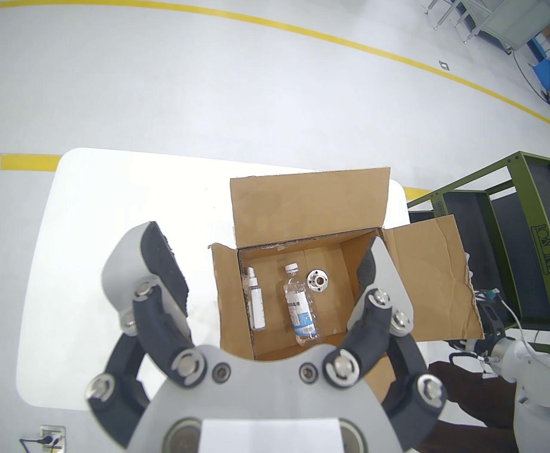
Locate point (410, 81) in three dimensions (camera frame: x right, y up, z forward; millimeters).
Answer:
(1376, 1419, 1862)

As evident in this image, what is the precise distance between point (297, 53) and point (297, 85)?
351 millimetres

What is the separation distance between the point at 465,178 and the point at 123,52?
209.9 cm

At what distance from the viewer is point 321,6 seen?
1.86 meters

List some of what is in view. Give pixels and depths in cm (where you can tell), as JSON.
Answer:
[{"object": "white table", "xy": [107, 193], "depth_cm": 48.8}, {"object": "round metal ring", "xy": [317, 280]}, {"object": "small spray bottle", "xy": [256, 301]}, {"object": "clear bottle", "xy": [301, 311]}]

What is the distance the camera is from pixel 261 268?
46.9 centimetres

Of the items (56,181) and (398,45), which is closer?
(56,181)

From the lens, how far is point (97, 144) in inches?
43.60

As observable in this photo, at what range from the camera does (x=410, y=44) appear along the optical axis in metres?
2.05

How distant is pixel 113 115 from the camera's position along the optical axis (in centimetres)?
116.6

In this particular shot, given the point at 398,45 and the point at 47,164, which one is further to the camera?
the point at 398,45

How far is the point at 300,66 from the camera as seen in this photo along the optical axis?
5.203ft

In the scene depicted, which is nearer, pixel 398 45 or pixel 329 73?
pixel 329 73

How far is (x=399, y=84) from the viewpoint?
1.81m

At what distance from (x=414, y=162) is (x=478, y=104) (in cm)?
154.4

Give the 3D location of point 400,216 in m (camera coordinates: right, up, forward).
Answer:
(0.420, 0.038, 0.640)

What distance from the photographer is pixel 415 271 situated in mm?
391

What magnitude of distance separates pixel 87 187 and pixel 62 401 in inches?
18.52
